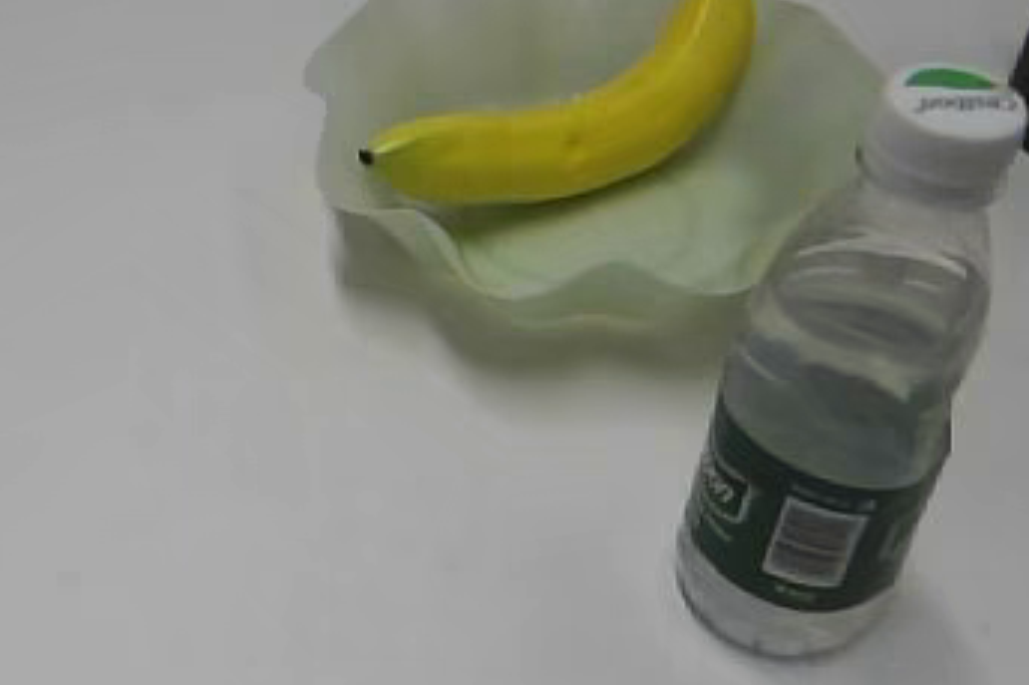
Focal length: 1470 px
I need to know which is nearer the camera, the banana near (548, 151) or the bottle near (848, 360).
The bottle, by the look of it.
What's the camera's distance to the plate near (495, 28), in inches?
Close to 23.7 in.
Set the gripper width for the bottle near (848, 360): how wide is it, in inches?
I'd estimate 2.0 in.
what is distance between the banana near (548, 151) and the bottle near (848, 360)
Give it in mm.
220 mm or so.
